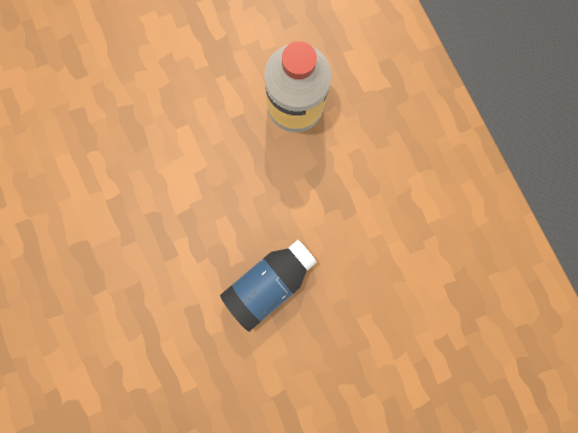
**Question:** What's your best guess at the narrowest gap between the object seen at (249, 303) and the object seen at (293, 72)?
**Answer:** About 11.9cm.

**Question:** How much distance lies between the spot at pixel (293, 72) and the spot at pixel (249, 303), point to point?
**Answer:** About 22.0cm.

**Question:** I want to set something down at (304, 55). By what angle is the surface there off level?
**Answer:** About 0°.

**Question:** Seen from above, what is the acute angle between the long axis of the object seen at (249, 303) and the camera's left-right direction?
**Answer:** About 40°.

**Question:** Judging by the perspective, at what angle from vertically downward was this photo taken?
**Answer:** About 5°.

